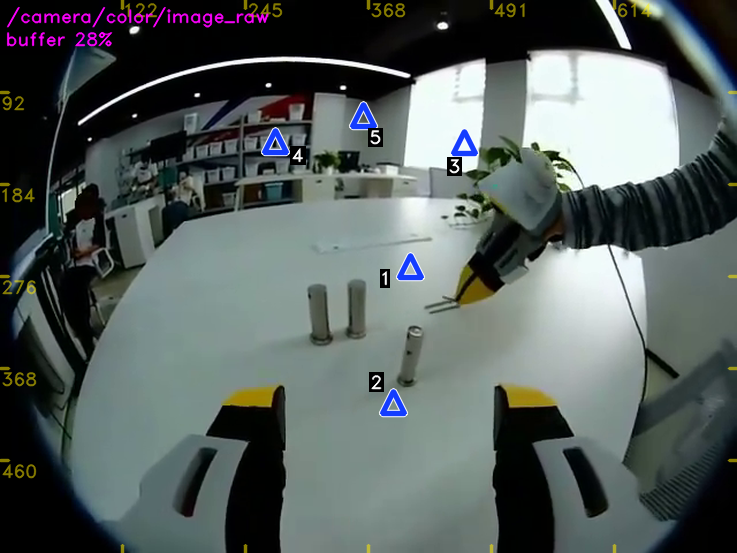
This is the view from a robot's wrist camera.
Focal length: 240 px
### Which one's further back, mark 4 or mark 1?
mark 4

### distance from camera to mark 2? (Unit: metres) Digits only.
0.20

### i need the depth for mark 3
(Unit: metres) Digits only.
2.98

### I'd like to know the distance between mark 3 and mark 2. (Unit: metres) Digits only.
3.69

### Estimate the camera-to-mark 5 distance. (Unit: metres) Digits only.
4.92

